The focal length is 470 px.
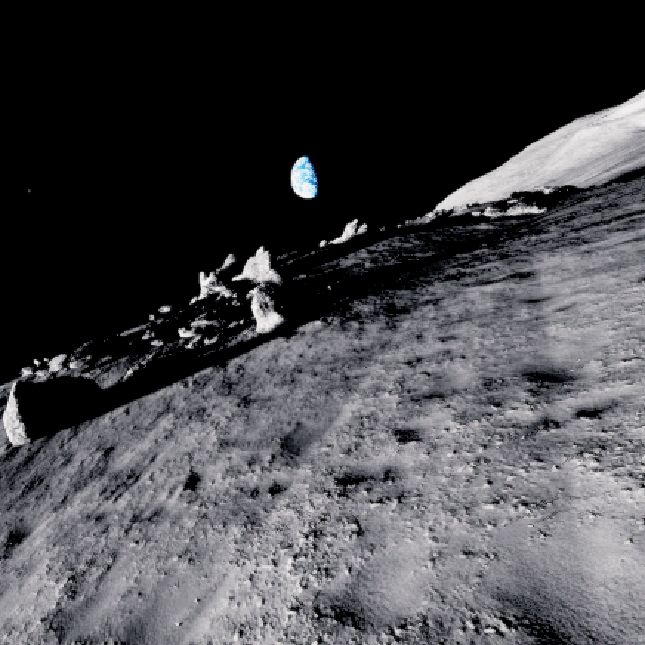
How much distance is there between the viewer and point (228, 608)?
185 inches

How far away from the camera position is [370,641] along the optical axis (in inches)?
135

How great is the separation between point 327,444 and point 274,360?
7532 millimetres

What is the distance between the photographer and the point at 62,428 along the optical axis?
15.4 meters

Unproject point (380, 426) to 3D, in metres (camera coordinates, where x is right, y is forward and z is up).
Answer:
(0.86, 7.25, -1.58)

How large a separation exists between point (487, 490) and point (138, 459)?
8.85 meters

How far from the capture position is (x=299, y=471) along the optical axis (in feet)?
23.3

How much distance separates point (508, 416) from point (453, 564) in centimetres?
241

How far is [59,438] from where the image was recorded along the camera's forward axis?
14749mm

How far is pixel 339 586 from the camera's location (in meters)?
4.15

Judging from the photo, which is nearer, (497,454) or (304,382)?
(497,454)

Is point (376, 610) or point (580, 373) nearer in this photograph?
point (376, 610)

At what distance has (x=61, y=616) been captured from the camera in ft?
19.4

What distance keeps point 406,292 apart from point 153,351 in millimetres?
11864

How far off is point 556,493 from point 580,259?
9.19 m

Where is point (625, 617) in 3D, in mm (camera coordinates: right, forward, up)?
(1650, 2759, -1625)

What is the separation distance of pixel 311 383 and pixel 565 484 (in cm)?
744

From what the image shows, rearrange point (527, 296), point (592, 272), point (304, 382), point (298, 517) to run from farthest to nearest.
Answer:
1. point (304, 382)
2. point (527, 296)
3. point (592, 272)
4. point (298, 517)

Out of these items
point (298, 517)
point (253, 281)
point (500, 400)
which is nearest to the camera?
point (298, 517)

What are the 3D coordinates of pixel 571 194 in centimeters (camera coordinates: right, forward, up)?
(1829, 3637, 944)

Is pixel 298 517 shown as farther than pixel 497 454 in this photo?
Yes

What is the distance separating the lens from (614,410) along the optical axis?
4.78 m

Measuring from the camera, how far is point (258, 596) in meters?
4.62
